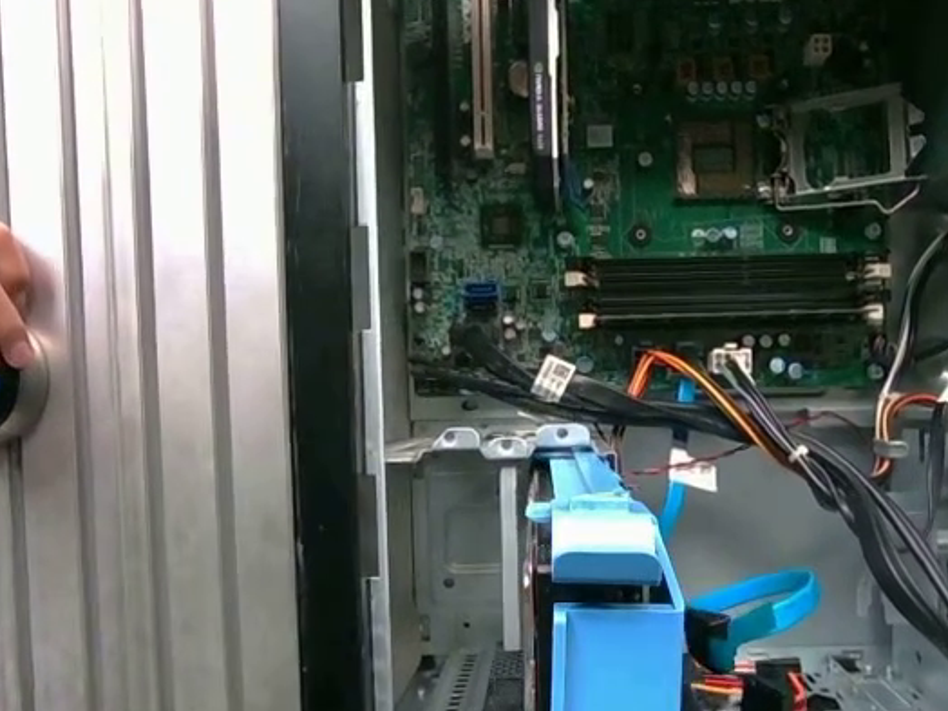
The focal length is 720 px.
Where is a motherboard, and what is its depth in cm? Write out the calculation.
Position in the image: (661, 154)
Endpoints: (407, 179), (909, 179)
Apparent size = 909 - 407 = 502 px
Actual size: about 24.5 cm
Depth = focal length * actual size / apparent size = 720 * 24.5 / 502 = 35.1 cm
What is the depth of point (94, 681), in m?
0.398
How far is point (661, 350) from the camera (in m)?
0.339
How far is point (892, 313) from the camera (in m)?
0.368
